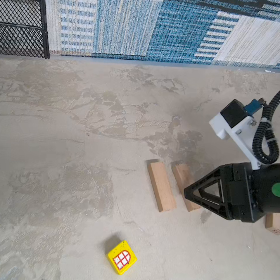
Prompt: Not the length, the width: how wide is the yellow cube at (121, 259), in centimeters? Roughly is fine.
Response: 3

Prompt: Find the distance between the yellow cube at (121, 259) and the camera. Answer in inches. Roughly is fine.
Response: 10

